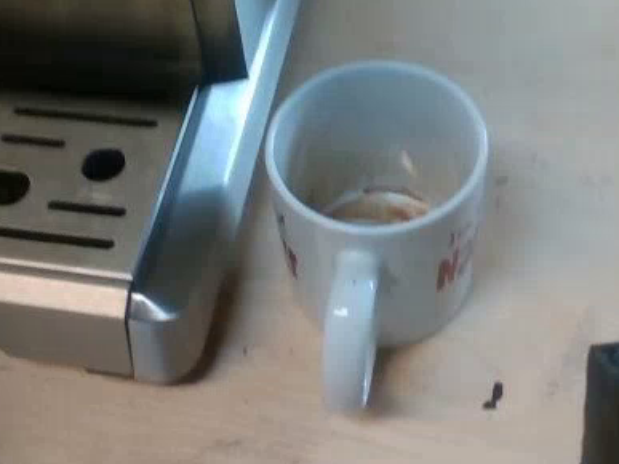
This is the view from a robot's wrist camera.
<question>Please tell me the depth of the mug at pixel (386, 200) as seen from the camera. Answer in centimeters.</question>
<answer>Approximately 44.1 centimeters.</answer>
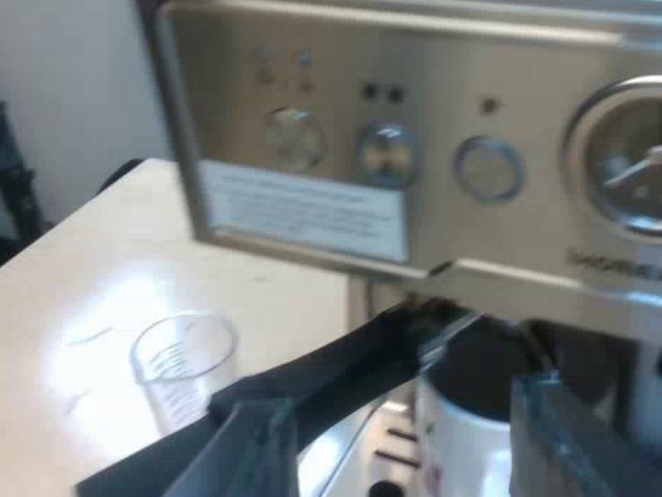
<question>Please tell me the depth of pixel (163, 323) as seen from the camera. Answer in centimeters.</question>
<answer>Approximately 44.9 centimeters.</answer>
